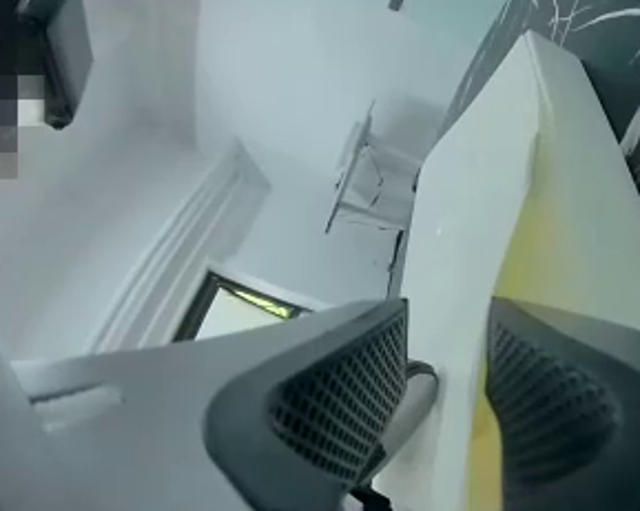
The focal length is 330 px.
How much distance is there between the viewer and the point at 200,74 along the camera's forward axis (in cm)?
278.7

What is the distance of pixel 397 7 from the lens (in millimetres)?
1587

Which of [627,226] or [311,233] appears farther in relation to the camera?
[311,233]

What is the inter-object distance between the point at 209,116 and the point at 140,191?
0.965 metres

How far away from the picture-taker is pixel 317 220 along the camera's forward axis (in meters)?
3.660

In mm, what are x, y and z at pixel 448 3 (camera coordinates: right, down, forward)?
(670, -1470, 1505)

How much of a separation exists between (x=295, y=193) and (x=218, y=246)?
2.983 feet

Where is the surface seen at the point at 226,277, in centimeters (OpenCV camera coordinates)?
(-87.0, 22.1, 344.1)

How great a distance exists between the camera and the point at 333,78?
2.318m

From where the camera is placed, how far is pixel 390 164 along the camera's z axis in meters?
2.910

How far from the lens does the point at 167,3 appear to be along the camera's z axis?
2364 mm

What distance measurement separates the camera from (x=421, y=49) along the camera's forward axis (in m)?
1.857

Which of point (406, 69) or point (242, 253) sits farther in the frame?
point (242, 253)

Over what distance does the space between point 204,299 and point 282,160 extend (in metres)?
1.467

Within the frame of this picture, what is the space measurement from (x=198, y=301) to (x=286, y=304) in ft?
2.641

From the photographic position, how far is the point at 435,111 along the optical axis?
7.356 ft

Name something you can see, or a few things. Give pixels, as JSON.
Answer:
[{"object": "headset", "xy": [65, 43]}, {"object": "folder", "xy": [510, 178]}]
